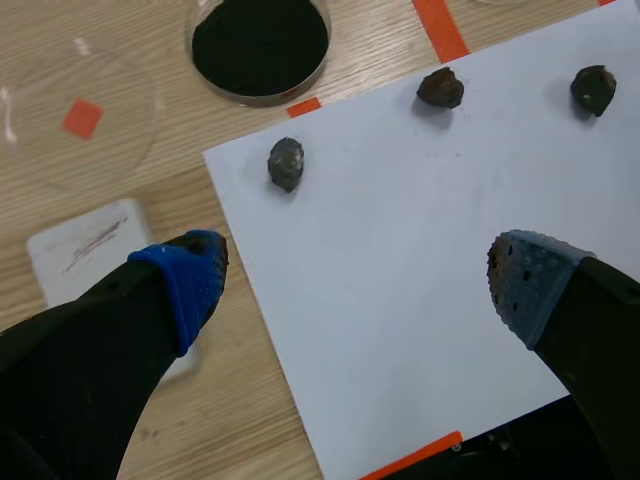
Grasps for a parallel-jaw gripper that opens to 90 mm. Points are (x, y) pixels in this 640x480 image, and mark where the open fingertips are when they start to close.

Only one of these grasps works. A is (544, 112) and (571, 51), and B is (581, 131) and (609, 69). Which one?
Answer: B

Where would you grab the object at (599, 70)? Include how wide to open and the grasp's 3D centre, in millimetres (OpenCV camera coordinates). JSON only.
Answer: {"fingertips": [[554, 94], [617, 98]], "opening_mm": 39, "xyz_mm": [161, -93, 239]}

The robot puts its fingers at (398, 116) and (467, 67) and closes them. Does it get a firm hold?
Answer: Yes

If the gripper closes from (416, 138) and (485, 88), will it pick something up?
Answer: No

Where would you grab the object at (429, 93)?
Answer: [[404, 77], [472, 117]]

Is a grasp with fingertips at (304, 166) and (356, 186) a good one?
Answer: No

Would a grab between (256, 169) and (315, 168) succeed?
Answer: Yes

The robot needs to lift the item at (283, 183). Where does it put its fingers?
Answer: [[253, 157], [321, 176]]

